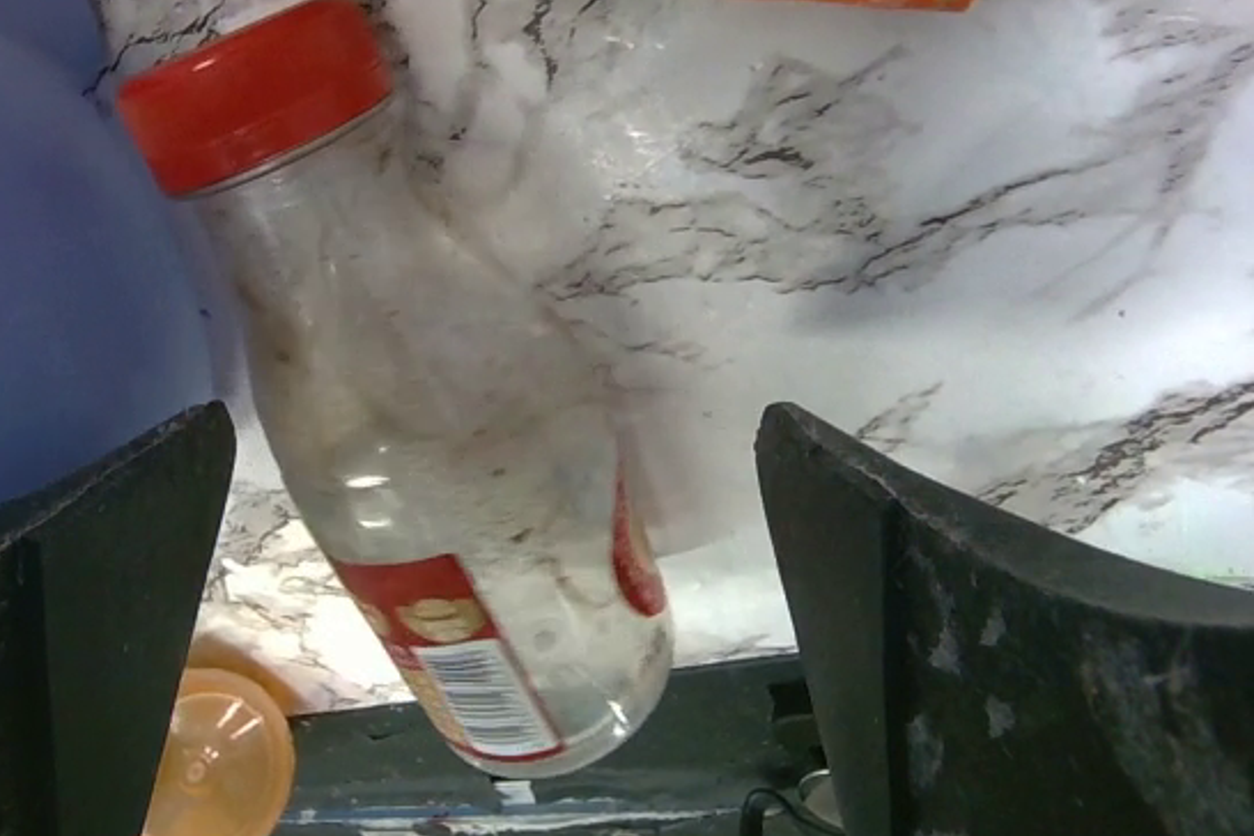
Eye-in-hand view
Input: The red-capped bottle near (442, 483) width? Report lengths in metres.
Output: 0.055
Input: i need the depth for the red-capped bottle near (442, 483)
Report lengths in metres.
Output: 0.147
